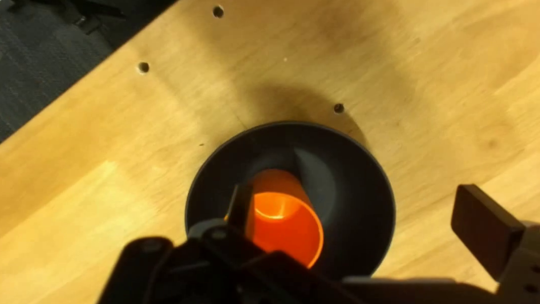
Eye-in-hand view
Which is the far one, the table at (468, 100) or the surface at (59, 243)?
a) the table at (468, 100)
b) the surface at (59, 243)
b
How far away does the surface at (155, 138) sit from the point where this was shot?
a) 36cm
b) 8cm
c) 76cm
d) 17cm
a
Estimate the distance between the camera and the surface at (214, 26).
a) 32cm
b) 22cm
a
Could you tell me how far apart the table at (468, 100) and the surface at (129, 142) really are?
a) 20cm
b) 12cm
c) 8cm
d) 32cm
d
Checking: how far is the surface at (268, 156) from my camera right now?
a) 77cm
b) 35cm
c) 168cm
b
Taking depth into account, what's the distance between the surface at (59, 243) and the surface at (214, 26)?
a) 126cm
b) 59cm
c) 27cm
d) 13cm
c
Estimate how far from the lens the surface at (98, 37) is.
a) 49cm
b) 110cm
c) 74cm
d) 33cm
b
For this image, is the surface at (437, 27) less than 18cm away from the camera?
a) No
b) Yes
a
